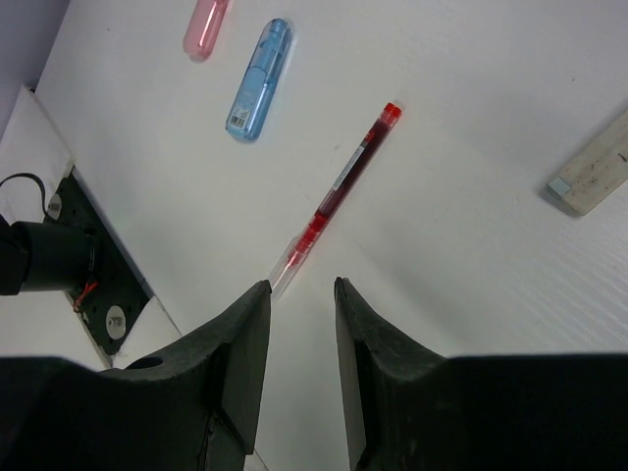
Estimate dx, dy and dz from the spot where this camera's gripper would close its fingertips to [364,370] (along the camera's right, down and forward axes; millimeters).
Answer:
(14, 4, -81)

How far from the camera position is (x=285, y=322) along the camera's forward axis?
25.1cm

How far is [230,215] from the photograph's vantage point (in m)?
0.285

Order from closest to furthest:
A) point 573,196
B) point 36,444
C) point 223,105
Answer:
1. point 36,444
2. point 573,196
3. point 223,105

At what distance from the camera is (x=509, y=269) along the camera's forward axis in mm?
182

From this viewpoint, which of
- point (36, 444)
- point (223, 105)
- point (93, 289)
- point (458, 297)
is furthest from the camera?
point (93, 289)

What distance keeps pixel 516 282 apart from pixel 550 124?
0.245 ft

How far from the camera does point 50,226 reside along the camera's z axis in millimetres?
343

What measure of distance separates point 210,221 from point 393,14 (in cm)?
18.7

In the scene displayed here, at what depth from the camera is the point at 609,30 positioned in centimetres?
16.7

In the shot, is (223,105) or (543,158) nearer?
(543,158)

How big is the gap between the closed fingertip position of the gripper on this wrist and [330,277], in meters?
0.088

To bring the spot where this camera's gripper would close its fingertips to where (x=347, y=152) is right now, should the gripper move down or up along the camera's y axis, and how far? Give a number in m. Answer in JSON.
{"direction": "up", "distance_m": 0.071}

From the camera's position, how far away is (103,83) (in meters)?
0.396

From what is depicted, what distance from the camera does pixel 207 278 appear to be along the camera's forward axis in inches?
11.54

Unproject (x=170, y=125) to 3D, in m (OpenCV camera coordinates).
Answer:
(-0.125, -0.097, 0.332)

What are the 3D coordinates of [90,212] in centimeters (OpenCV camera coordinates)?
(-22.3, -2.6, 38.2)

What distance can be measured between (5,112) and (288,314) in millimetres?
517

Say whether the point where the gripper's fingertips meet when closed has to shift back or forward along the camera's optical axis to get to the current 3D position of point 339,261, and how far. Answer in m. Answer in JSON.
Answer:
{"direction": "forward", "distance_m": 0.084}

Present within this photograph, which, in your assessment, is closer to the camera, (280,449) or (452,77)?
(452,77)

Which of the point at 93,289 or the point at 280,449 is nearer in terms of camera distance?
the point at 280,449

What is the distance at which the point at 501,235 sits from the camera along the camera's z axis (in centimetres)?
18.5

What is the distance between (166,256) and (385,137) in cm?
20.6

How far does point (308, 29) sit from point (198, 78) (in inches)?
4.26

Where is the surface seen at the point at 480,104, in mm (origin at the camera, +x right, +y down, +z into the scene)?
(83, -68, 195)

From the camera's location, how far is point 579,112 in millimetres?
171

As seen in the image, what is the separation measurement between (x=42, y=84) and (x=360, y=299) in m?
0.539
